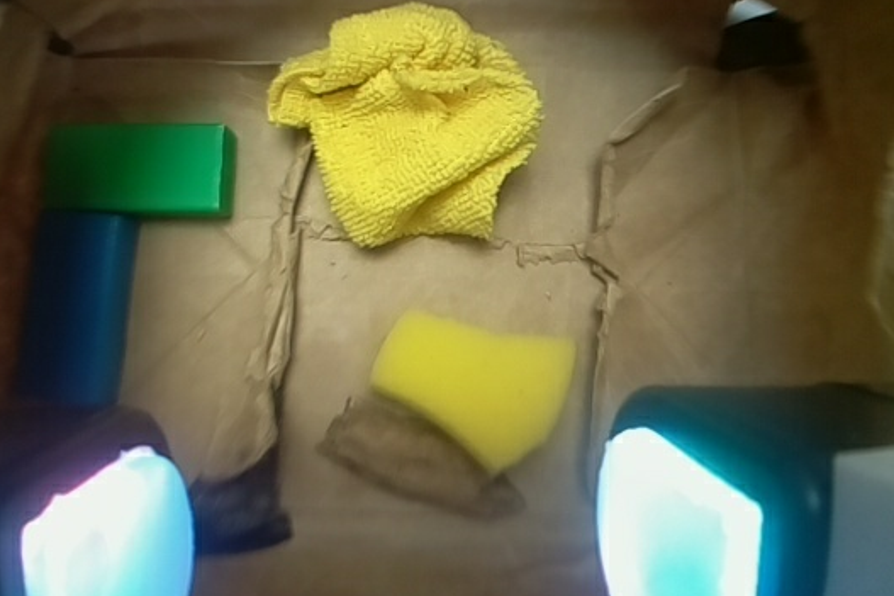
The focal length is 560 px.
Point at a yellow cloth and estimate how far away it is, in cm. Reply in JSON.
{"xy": [409, 121], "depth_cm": 16.4}
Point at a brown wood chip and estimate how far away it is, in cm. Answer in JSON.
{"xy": [401, 452], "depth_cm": 17.0}
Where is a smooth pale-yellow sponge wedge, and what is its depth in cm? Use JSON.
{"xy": [477, 382], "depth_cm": 15.9}
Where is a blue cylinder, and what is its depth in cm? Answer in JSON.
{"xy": [78, 309], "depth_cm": 17.8}
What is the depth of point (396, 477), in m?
0.17
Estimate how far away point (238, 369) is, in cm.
18.4
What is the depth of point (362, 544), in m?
0.18
